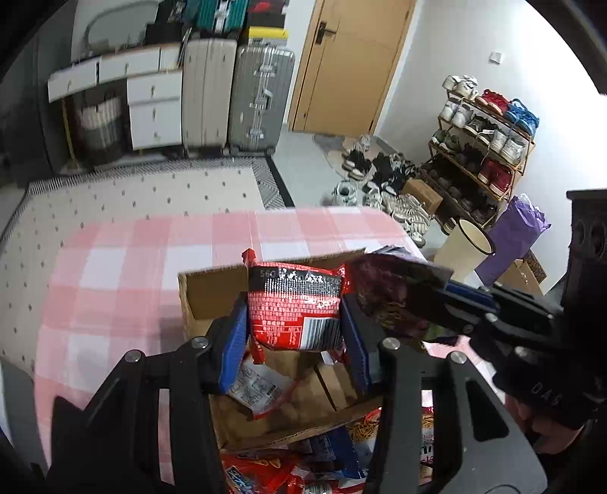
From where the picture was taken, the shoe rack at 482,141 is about 962 mm away.
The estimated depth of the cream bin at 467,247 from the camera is 861 mm.
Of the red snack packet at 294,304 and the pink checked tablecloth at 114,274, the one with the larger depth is the pink checked tablecloth.
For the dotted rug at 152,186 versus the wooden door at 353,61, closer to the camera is the dotted rug.
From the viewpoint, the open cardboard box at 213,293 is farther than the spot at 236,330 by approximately 120 mm.
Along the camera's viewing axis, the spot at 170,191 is 1088 mm out.
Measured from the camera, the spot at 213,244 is 349 mm away.
